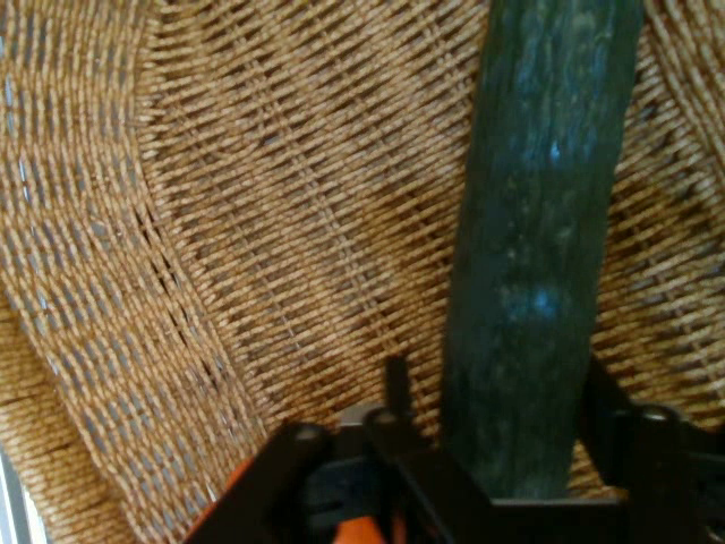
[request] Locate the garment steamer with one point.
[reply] Not in this picture
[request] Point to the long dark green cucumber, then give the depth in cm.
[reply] x=544, y=227, 17 cm
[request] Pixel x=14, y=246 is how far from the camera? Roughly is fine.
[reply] 23 cm
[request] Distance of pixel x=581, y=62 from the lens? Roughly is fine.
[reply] 17 cm
